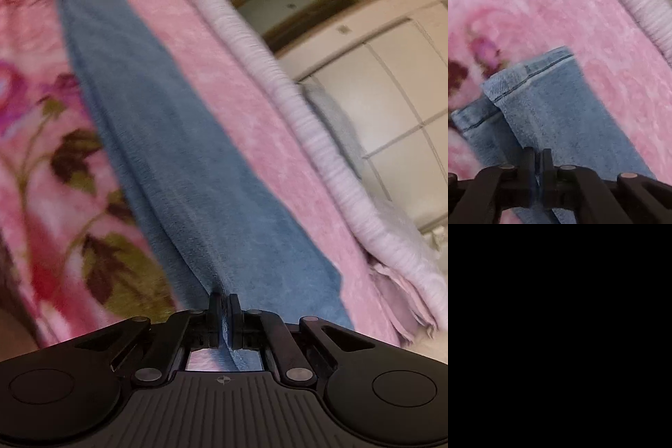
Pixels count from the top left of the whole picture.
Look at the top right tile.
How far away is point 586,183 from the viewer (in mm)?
94

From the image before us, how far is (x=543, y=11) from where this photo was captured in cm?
38.1

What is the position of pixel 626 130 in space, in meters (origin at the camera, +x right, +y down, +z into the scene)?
(0.096, 0.028, 0.400)

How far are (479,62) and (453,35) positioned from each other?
0.105 feet

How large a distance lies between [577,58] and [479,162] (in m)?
0.25

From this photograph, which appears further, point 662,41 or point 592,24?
point 662,41

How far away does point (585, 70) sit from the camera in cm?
39.3

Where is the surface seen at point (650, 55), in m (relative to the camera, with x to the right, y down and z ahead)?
(0.237, -0.145, 0.704)

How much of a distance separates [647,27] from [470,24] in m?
0.65

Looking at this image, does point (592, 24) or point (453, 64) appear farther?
point (592, 24)

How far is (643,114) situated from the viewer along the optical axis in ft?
1.58

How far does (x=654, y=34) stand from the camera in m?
0.77

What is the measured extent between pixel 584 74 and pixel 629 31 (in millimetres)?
347

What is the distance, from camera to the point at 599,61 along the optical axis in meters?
0.44

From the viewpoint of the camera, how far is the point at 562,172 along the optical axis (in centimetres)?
11.0

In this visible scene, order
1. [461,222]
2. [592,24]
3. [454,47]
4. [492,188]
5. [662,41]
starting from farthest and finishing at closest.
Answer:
[662,41]
[592,24]
[454,47]
[492,188]
[461,222]

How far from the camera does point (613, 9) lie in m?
0.66

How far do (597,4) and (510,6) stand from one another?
0.34 meters

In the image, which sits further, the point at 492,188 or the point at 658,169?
the point at 658,169

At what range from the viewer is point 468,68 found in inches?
8.34

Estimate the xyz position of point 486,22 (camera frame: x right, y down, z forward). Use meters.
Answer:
(-0.072, -0.088, 0.262)

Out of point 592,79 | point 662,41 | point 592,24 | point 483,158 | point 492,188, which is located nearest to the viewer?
point 492,188

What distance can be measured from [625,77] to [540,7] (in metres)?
0.21
